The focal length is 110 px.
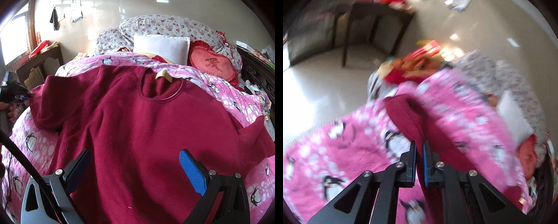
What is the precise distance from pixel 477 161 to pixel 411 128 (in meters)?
0.131

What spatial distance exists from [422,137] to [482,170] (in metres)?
0.133

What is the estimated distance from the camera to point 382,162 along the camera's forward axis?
0.135 meters

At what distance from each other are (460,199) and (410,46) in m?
1.558

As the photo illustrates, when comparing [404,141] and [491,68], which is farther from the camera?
[491,68]

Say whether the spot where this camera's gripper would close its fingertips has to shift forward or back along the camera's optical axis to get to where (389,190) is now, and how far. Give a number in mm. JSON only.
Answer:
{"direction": "back", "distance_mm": 86}

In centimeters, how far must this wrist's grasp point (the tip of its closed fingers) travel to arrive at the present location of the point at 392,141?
5.4

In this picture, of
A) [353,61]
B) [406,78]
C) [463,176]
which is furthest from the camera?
[353,61]

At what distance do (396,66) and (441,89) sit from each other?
0.174 meters

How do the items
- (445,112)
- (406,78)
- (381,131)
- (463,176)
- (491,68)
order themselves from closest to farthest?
1. (463,176)
2. (381,131)
3. (445,112)
4. (406,78)
5. (491,68)

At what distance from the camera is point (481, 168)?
149 millimetres

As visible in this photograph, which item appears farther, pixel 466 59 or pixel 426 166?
pixel 466 59

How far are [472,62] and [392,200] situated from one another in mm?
831

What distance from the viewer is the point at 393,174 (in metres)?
0.059

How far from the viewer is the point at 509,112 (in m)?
0.512

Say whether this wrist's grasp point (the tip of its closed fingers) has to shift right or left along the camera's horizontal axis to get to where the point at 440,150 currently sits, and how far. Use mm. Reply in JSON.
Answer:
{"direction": "right", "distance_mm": 27}

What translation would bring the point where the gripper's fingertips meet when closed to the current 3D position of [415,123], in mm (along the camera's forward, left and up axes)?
(3, 6, 25)

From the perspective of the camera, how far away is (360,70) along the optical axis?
108.0 cm

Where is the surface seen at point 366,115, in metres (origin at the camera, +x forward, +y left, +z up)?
(0.180, 0.101, 0.000)

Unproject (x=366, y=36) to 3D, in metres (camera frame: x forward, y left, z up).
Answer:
(1.427, 1.038, 1.536)

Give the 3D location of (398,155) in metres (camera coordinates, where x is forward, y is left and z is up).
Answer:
(0.150, 0.032, -0.060)

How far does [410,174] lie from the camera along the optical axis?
0.064 m

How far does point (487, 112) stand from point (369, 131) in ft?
0.971

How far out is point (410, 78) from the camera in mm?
307

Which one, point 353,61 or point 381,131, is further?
point 353,61

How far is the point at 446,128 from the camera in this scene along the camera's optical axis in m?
0.181

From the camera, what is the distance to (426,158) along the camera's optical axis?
78mm
